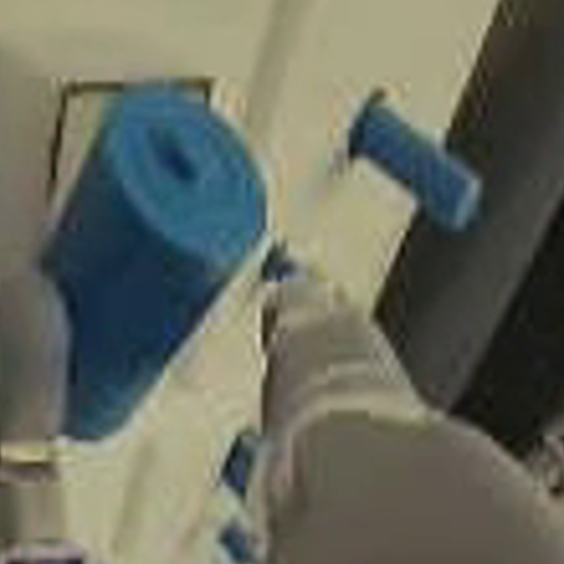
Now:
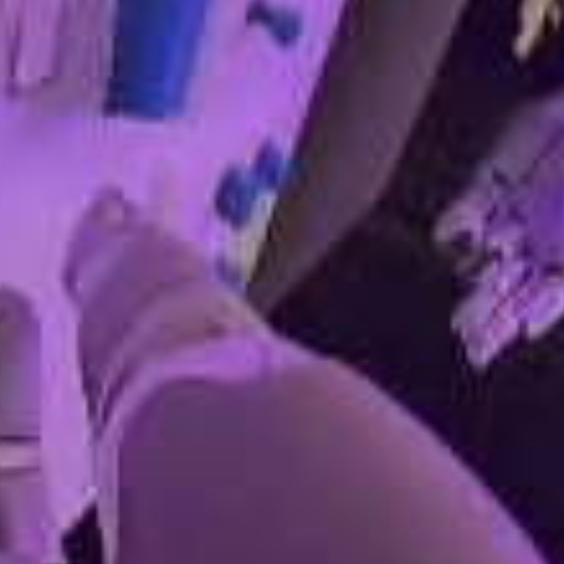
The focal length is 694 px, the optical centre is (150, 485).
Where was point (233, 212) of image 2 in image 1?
[240, 491]
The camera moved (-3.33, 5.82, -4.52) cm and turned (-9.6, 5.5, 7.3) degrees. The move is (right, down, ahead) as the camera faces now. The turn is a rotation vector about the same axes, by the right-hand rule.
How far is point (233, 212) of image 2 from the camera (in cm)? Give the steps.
Same point in image 1: (240, 491)
Lens distortion: too large to triangulate
Depth ≈ 32.8 cm
